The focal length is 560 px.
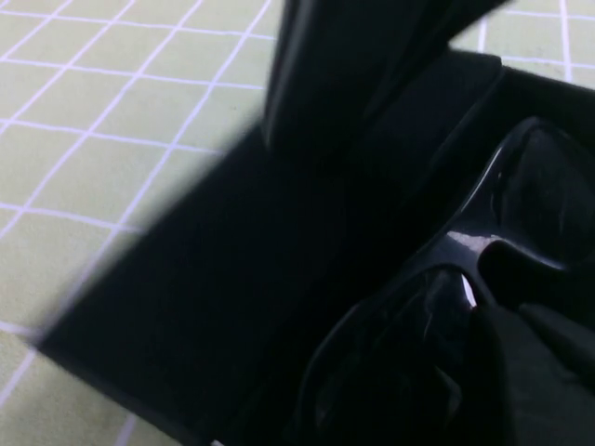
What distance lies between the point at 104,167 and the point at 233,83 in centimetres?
7.5

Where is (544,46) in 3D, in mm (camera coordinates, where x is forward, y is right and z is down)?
(288, 127, -94)

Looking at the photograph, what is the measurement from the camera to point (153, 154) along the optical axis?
9.04 inches

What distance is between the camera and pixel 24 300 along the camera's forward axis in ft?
0.599

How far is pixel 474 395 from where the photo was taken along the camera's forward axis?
0.106m

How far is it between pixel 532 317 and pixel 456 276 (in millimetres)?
23

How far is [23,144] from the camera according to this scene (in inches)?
9.39

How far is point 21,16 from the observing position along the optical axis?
32.0 centimetres

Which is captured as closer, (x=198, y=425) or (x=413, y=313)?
(x=198, y=425)

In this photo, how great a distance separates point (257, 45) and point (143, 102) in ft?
0.224

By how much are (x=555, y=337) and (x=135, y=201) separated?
0.518ft

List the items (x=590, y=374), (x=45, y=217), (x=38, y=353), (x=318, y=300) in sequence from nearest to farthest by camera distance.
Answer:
(x=590, y=374) < (x=318, y=300) < (x=38, y=353) < (x=45, y=217)

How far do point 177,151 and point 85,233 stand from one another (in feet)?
0.168

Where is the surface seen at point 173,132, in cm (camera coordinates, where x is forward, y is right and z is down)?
(23.9, -5.1, -4.2)

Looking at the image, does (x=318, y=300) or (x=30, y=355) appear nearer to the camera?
(x=318, y=300)

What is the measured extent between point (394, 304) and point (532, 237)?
43mm

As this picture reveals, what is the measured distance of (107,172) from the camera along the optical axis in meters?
0.223

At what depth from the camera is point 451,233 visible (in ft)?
0.436

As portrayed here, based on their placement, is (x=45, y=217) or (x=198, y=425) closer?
(x=198, y=425)

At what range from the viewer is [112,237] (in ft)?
0.654

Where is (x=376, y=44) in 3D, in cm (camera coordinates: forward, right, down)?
(8.6, 1.3, -2.9)

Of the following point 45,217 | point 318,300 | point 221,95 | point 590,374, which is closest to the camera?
point 590,374

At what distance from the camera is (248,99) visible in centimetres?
25.2
